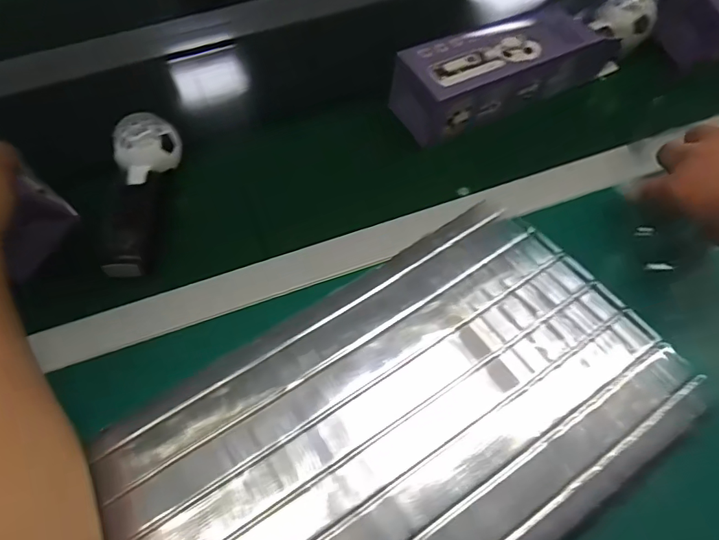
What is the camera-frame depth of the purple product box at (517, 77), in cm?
47.0
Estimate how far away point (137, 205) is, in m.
0.405
